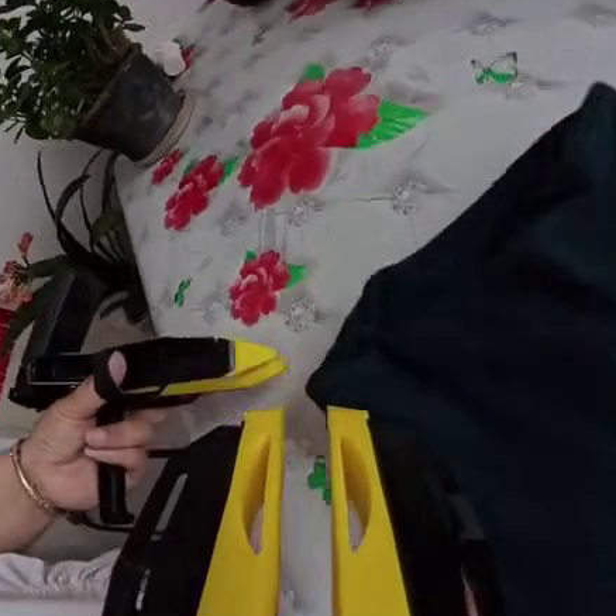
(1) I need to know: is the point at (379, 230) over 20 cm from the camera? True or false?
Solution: true
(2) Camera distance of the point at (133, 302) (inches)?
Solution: Roughly 51.0 in from the viewpoint.
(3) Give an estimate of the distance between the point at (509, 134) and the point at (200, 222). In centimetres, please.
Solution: I get 44.7 cm.
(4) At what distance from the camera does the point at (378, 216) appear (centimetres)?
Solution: 39.4 cm or so.
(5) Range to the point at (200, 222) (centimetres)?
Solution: Looks like 61.6 cm.
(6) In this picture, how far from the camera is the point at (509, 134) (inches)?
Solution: About 13.2 in from the camera.
